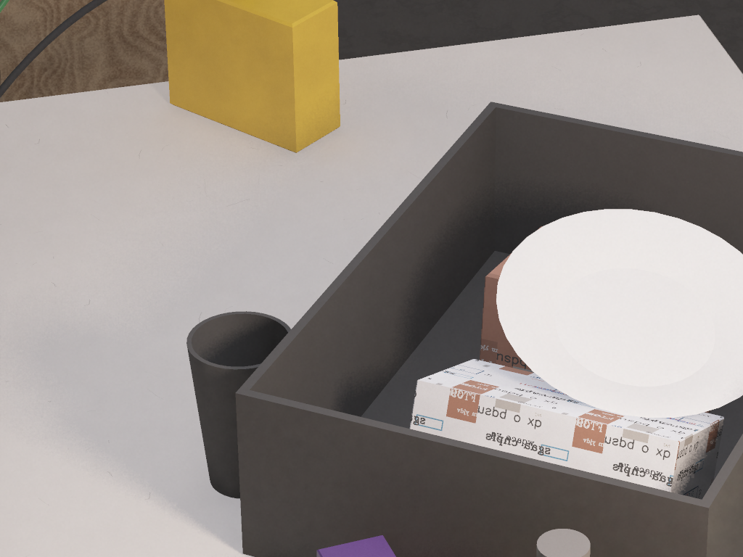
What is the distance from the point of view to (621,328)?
1.990 metres

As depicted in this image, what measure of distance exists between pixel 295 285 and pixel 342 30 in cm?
171.5

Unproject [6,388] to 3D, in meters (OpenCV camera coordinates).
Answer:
(-0.246, 0.074, 2.112)

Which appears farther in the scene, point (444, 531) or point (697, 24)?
point (697, 24)

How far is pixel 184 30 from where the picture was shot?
2403 millimetres

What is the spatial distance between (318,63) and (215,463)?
470 millimetres

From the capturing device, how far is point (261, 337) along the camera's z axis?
78.53 inches

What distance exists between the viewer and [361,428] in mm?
1857

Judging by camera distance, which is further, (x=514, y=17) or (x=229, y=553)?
(x=514, y=17)

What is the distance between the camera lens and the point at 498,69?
2.493m

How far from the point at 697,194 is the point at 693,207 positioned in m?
0.011

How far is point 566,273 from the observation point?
201.5 centimetres

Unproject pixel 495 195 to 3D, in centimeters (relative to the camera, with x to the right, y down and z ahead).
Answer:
(8.8, -5.9, 222.4)

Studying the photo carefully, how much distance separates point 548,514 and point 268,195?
0.567 meters

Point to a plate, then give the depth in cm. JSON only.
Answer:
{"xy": [628, 312], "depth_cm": 200.1}

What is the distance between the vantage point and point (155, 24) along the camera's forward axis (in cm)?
330.4

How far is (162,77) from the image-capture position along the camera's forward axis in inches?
131.44

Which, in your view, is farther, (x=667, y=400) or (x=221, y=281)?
(x=221, y=281)
